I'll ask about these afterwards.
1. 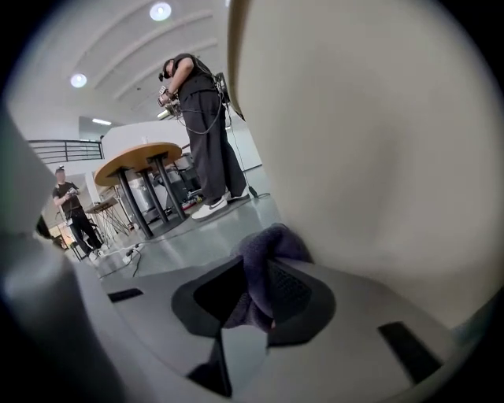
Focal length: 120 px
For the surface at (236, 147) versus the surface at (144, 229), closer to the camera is the surface at (144, 229).
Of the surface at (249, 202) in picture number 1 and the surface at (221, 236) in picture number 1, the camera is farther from the surface at (249, 202) in picture number 1.
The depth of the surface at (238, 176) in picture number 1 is 101.5 cm.
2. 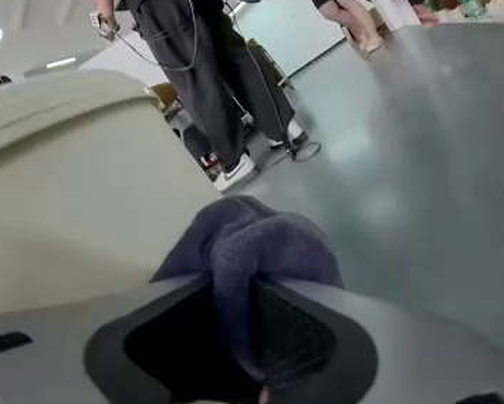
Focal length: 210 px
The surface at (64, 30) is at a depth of 369.5 cm.
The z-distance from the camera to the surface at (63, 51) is 395.5 cm.
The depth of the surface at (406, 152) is 44.3 cm.
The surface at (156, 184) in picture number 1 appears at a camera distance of 153.2 cm.
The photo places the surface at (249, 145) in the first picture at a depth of 539.1 cm.
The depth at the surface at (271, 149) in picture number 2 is 118.3 cm.
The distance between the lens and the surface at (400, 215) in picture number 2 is 35.0 cm.
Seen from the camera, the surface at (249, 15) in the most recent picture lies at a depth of 402.1 cm.
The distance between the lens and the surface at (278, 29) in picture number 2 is 412.0 cm.
